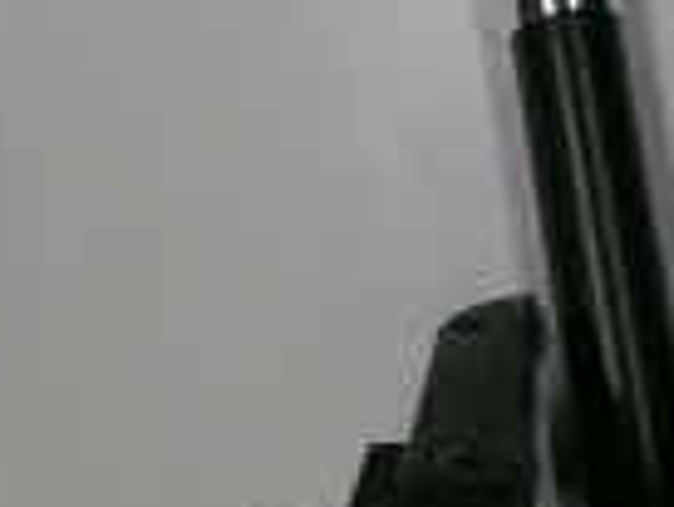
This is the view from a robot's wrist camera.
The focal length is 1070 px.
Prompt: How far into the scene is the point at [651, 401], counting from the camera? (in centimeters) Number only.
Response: 8.7

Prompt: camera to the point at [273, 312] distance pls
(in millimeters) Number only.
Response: 116

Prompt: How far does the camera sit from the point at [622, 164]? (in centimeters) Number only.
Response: 9.2

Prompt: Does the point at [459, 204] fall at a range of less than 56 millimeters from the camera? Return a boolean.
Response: False

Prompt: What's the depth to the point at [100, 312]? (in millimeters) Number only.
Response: 120

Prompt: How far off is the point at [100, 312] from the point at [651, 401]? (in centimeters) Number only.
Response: 6.1

